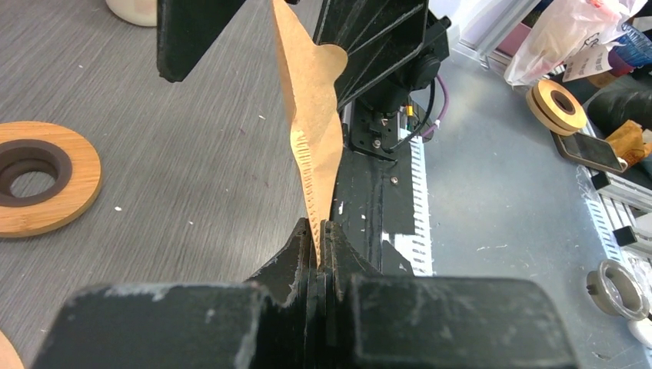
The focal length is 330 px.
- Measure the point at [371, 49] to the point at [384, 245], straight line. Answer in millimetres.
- 255 mm
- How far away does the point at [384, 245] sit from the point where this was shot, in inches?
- The camera is 14.7 in from the point at [384, 245].
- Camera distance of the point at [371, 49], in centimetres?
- Depth: 15.9 cm.
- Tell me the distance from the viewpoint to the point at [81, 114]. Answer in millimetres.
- About 322 mm.
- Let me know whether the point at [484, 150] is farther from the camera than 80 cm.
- No.
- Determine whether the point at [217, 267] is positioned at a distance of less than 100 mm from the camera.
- No.
